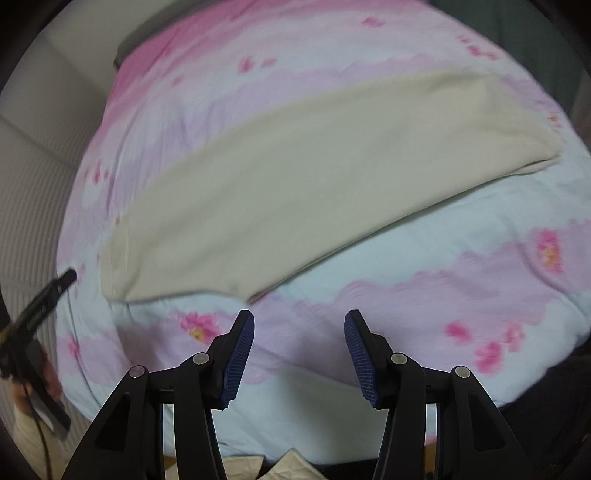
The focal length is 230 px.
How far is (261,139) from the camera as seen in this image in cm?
31.6

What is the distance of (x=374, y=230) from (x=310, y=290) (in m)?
0.098

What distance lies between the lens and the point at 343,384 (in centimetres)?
21.2

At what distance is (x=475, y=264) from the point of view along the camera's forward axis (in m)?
0.210

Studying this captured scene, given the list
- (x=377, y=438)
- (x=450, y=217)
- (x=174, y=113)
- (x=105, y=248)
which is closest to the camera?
(x=377, y=438)

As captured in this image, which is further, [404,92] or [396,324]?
[404,92]

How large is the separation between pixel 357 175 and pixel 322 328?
7.38 inches

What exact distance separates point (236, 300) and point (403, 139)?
12.37 inches

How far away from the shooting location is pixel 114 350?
33.7 centimetres

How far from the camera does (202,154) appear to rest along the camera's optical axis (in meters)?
0.344

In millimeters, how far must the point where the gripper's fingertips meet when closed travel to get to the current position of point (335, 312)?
117

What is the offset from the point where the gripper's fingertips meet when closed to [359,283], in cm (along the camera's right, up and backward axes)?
(6.5, 0.5, -10.9)

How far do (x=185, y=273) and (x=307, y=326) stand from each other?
0.597ft

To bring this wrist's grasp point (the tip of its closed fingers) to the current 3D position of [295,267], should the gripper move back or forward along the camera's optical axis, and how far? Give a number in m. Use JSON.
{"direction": "forward", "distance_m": 0.127}

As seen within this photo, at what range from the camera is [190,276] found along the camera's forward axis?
0.944 feet

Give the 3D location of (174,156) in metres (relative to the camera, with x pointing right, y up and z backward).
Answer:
(-0.240, 0.189, -0.365)

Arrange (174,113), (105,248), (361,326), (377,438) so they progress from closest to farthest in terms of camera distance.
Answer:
(361,326), (377,438), (105,248), (174,113)

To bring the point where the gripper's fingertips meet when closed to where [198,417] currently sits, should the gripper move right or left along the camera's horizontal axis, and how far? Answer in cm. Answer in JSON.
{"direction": "left", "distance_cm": 2.9}

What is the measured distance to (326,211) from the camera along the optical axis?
26.5 cm

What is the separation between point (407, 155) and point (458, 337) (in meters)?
0.236

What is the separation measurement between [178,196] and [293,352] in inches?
11.75

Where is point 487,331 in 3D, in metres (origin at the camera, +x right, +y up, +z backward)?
(0.215, -0.088, -0.183)

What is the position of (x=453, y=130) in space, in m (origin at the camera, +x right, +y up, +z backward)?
(0.240, 0.192, -0.256)

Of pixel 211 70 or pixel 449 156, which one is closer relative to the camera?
pixel 449 156

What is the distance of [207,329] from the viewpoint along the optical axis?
0.932 ft

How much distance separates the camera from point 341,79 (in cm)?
31.5

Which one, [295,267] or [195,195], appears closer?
[295,267]
